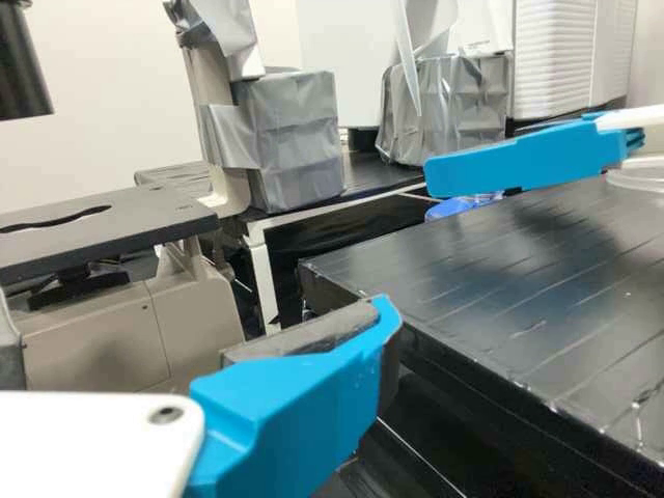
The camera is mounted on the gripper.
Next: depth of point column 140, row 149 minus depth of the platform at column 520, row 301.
It's 30.6 inches farther away.
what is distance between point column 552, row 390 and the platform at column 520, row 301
Around 2.5 inches, point to point.
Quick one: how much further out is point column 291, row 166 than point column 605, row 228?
Estimated 4.4 inches.
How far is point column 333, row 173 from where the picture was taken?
Roughly 16.5 inches.
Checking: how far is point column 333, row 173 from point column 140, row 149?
~28.1 inches
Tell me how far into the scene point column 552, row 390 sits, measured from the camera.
It's about 5.8 inches away.
